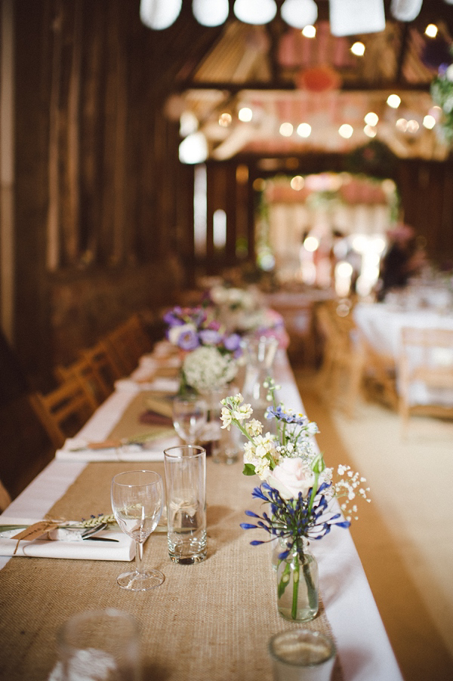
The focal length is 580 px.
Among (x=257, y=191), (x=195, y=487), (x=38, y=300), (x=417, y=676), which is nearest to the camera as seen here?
(x=195, y=487)

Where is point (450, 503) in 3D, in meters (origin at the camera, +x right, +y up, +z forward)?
(1.25, -0.92, 3.27)

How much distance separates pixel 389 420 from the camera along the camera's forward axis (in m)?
5.09

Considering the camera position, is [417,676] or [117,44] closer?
[417,676]

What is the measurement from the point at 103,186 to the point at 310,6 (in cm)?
245

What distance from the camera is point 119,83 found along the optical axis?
6.22 metres

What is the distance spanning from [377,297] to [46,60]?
4.70 m

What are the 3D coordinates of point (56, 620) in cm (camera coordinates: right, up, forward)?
(-28, -46, 96)

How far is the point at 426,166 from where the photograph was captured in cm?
1259

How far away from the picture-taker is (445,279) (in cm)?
683

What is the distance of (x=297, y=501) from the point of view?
3.12ft

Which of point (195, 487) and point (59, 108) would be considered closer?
point (195, 487)

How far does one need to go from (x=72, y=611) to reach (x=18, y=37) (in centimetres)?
361

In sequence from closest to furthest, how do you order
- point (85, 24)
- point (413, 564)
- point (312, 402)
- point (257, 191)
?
point (413, 564)
point (85, 24)
point (312, 402)
point (257, 191)

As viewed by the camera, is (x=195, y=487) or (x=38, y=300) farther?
(x=38, y=300)

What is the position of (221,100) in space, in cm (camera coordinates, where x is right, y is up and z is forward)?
(-10, 493, 1195)

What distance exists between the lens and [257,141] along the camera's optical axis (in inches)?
513

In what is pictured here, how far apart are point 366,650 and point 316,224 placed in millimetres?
16024

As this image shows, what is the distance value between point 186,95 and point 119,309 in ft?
22.1

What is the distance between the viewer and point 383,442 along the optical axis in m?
4.47

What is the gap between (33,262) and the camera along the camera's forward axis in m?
3.88

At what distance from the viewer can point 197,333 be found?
2311 millimetres

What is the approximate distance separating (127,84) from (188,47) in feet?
3.81
